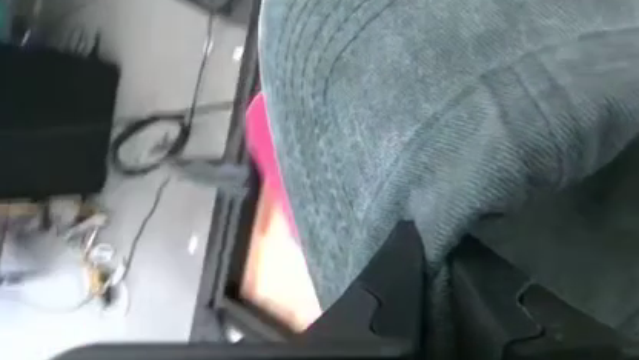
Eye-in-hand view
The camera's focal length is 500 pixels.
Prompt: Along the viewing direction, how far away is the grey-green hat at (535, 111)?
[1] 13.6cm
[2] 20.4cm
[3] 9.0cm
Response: 3

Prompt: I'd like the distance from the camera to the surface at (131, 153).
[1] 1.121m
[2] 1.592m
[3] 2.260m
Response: 3

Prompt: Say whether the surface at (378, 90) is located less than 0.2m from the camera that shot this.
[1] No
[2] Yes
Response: 2

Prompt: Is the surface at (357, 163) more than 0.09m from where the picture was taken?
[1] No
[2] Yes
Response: 2

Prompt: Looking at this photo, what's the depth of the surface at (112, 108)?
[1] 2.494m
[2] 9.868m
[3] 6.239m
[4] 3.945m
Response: 1

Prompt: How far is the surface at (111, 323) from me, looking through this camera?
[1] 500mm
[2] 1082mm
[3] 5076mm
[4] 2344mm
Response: 4

